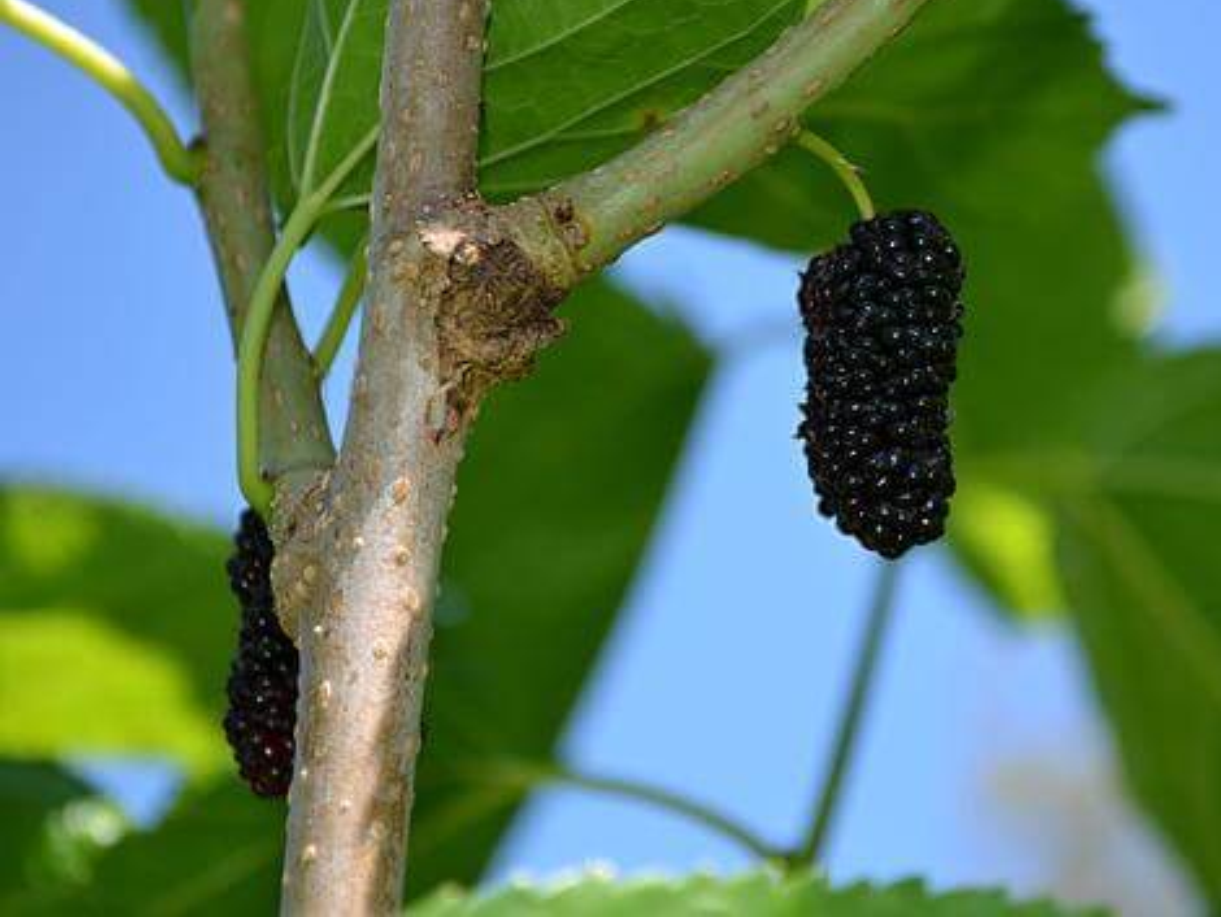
depth at pixel (640,61):
265 mm
camera depth of the bark scar near (487,313):
239 mm
direct distance the ripe black mulberry near (881,377)–the bark scar near (487,313):
32 mm
distance camera to the ripe black mulberry near (881,377):
255 mm
measured depth of pixel (352,89):
268 mm
point-to-point distance pixel (380,544)–pixel (840,422):
39 mm
pixel (840,422) depth from viewpoint:
255 mm
pixel (380,544) camera range:
232 mm
